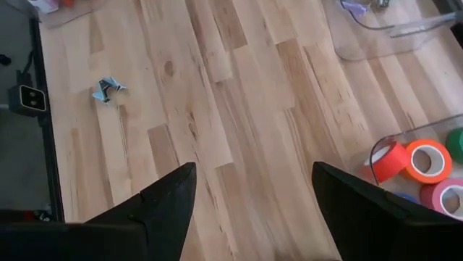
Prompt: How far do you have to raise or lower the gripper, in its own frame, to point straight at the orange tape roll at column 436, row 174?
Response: 11.3 centimetres down

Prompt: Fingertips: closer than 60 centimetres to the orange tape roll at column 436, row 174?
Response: Yes

